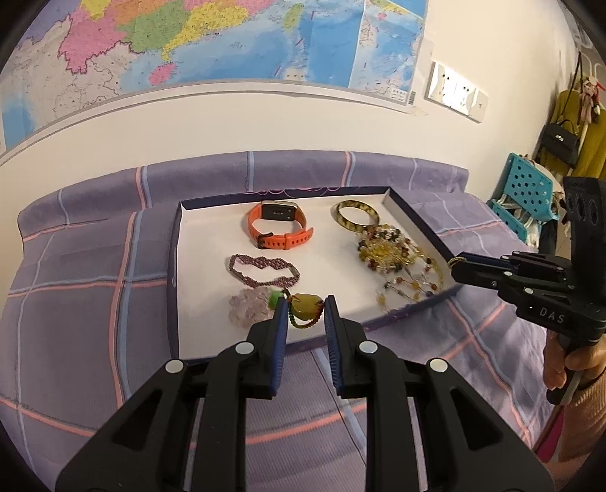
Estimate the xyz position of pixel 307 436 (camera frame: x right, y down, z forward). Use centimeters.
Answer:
(0.2, 13.4, 12.2)

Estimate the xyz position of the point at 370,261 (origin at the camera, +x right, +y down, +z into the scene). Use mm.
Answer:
(72, 18, 245)

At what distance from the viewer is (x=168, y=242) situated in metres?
0.229

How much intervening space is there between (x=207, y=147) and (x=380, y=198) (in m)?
0.272

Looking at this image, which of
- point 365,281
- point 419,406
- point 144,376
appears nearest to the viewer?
point 419,406

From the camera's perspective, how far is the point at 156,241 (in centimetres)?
22.6

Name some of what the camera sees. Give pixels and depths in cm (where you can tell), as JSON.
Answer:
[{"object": "orange watch", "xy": [280, 231]}, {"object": "brown bangle", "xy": [356, 214]}, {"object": "green bead", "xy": [275, 299]}, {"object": "purple braided bracelet", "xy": [263, 271]}, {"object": "white floor", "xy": [197, 333], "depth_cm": 16.4}, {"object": "turquoise perforated chair", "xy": [527, 193]}]

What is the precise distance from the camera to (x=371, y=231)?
0.281 meters

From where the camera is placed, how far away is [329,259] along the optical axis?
24.7cm

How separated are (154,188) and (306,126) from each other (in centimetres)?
25.0

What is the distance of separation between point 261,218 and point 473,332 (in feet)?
0.935

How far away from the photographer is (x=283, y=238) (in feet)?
0.772

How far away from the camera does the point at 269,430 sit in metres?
0.122

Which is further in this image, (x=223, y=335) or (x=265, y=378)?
(x=223, y=335)

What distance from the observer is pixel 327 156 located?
0.363 metres

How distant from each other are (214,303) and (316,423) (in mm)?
130

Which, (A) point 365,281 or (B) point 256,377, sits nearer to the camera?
(B) point 256,377

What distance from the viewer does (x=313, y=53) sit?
0.249 metres
